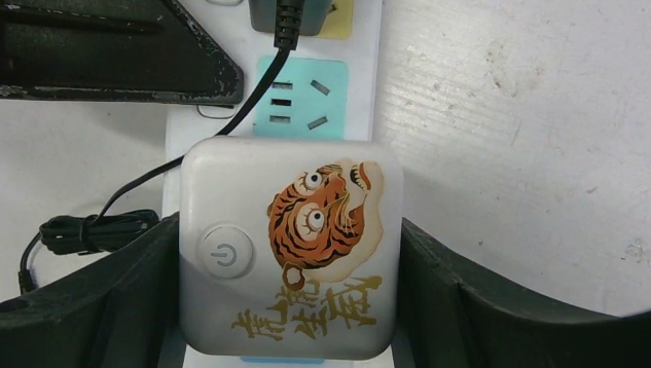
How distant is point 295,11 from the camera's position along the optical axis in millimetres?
133

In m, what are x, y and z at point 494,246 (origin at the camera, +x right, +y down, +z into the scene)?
(0.070, 0.026, 0.193)

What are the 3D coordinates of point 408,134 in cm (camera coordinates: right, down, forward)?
(3.6, -2.2, 19.6)

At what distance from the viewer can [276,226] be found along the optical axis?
10.9cm

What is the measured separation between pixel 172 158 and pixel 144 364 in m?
0.09

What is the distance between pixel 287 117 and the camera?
175mm

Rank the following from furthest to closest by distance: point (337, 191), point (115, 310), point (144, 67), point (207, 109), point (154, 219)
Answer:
1. point (154, 219)
2. point (207, 109)
3. point (144, 67)
4. point (337, 191)
5. point (115, 310)

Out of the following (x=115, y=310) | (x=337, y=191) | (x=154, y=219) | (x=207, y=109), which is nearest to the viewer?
(x=115, y=310)

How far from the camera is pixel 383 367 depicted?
206 mm

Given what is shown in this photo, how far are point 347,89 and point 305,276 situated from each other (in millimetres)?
93

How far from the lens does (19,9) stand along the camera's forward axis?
0.12 meters

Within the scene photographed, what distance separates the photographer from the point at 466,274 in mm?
92

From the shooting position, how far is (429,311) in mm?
98

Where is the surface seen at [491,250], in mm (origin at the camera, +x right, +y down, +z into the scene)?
(69, 28, 193)

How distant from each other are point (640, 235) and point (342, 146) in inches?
5.55

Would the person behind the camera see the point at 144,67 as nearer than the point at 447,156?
Yes

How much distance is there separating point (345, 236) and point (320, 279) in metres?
0.01

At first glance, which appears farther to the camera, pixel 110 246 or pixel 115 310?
pixel 110 246

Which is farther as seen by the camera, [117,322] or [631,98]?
[631,98]

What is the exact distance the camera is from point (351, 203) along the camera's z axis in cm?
11.0

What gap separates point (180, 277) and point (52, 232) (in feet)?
0.35

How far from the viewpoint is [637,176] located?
0.589 feet
